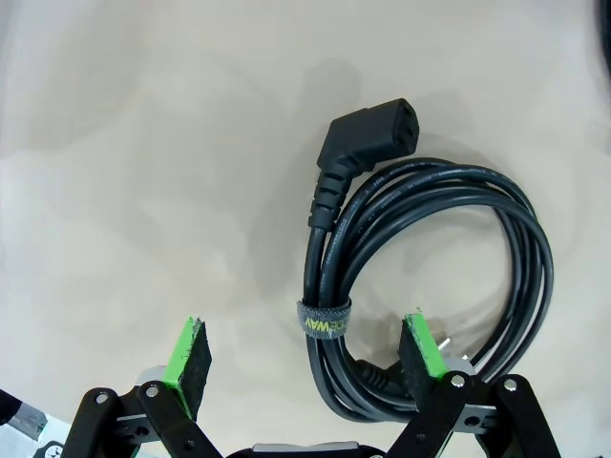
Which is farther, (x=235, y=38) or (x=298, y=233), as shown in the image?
(x=298, y=233)

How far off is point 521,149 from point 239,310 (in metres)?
0.179

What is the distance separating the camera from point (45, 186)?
16.5cm

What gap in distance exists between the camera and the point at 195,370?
0.118m

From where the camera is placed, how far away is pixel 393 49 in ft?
0.457

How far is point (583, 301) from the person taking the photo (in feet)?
0.620

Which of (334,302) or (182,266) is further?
(182,266)

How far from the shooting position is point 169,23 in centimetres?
13.5

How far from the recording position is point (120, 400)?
0.091 meters

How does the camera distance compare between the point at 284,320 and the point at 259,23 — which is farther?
the point at 284,320

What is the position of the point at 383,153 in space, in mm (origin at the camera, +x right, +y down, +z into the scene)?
(31, -32, 128)

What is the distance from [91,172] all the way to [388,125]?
15.3 cm

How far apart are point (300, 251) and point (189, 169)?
7.0 centimetres

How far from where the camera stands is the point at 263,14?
134mm

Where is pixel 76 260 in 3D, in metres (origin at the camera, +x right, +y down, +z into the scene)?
(-0.140, 0.015, 0.183)

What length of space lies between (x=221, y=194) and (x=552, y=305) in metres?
0.221

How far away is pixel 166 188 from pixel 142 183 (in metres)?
0.014

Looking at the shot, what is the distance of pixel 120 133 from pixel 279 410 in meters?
0.204

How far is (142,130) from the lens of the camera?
155 mm

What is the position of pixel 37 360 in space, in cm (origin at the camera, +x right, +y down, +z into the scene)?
(-23.0, 10.7, 22.2)

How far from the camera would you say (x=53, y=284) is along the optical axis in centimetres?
19.0
